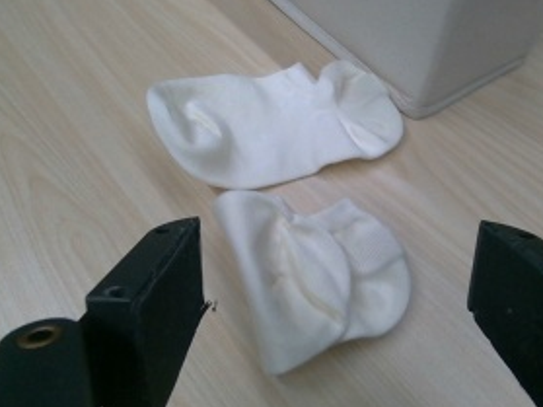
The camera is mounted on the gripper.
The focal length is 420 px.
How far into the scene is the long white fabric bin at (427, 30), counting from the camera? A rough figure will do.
Close to 22 centimeters.
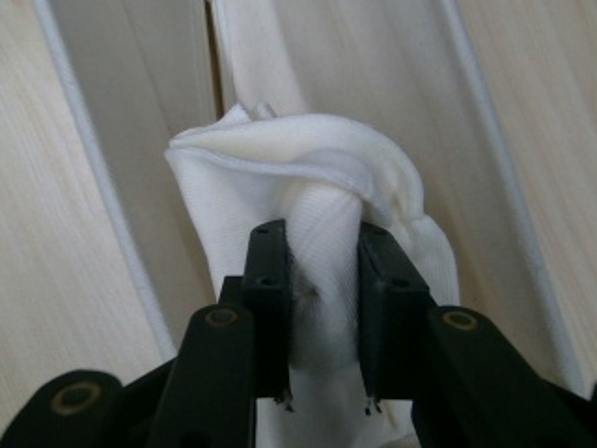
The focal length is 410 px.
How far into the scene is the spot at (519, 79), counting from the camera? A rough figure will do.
Close to 21 centimeters.
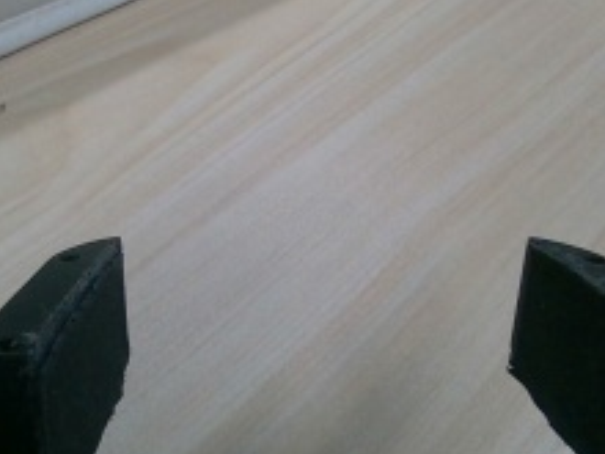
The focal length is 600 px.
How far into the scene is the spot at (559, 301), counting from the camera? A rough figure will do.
Close to 9 centimeters.
